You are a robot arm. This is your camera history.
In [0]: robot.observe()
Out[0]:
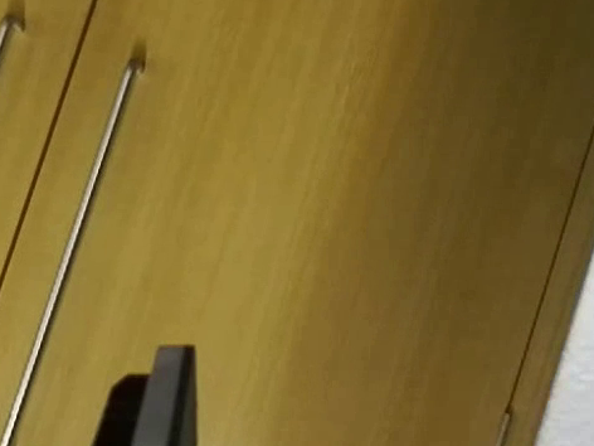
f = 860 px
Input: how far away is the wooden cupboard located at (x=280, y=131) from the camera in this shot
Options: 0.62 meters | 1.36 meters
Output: 1.36 meters
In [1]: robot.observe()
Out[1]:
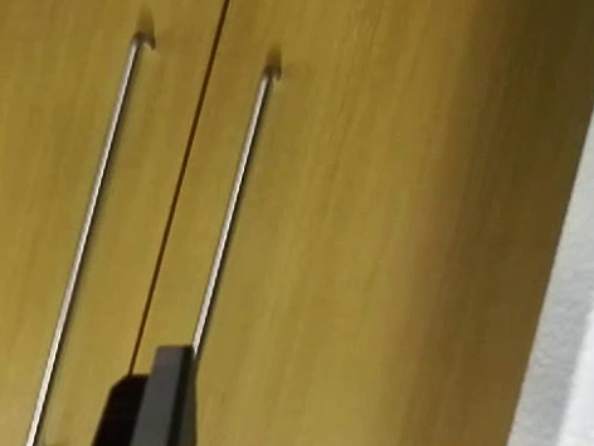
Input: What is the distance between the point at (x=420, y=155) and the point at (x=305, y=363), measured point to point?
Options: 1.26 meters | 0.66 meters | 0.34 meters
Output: 0.34 meters
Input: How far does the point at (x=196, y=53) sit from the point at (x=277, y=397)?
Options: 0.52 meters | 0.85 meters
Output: 0.52 meters
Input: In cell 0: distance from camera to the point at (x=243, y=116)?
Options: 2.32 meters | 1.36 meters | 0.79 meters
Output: 1.36 meters
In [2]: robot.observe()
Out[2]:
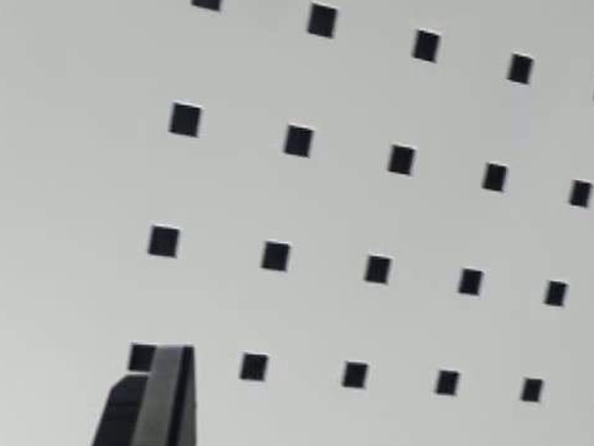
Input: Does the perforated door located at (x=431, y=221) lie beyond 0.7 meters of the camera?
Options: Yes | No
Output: No
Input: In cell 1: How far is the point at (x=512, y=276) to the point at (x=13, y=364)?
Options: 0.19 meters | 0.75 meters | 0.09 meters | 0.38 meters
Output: 0.75 meters
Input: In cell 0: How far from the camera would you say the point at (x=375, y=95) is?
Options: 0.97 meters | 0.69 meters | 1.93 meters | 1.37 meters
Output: 1.37 meters
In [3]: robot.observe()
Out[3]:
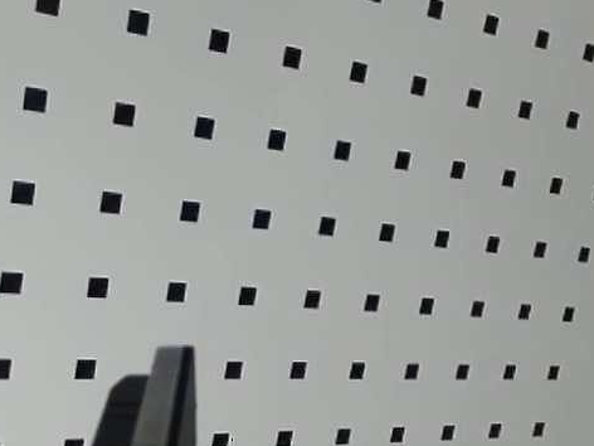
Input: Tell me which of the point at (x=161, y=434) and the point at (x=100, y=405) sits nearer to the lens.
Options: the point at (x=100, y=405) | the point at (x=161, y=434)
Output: the point at (x=161, y=434)
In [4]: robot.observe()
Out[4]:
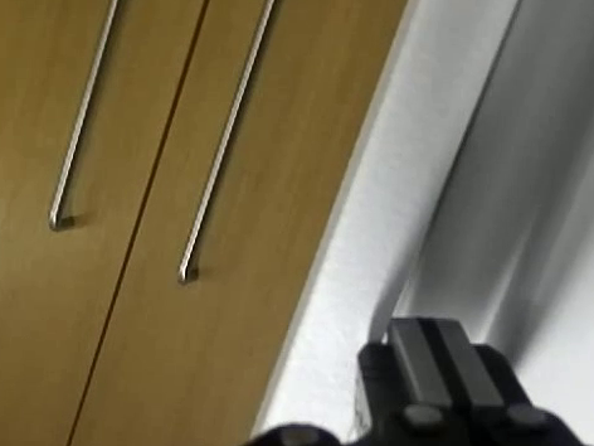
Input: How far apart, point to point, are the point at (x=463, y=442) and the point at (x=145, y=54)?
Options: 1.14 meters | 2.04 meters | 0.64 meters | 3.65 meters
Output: 1.14 meters
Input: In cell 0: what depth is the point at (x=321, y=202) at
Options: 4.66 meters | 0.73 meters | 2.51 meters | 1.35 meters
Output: 1.35 meters
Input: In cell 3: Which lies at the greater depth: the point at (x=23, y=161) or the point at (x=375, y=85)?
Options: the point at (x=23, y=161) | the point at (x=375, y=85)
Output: the point at (x=375, y=85)
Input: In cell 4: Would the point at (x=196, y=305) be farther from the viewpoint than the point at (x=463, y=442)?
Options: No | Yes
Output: Yes
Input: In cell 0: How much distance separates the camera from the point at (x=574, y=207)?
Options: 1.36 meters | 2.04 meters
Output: 1.36 meters
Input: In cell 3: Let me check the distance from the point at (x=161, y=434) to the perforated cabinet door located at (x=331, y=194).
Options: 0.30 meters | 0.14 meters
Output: 0.30 meters
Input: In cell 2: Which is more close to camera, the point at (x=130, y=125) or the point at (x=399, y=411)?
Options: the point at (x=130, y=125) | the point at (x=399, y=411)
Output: the point at (x=130, y=125)
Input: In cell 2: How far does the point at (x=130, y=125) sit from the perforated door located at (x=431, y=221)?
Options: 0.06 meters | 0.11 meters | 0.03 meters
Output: 0.11 meters
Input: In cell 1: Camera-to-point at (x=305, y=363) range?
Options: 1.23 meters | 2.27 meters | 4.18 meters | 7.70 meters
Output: 1.23 meters
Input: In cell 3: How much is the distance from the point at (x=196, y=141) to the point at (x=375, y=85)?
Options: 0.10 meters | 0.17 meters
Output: 0.10 meters
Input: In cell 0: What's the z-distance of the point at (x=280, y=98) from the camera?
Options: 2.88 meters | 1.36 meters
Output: 1.36 meters
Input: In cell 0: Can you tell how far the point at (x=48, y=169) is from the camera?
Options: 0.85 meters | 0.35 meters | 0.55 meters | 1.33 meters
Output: 1.33 meters
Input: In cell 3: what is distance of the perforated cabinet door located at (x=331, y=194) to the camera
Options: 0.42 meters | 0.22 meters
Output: 0.42 meters
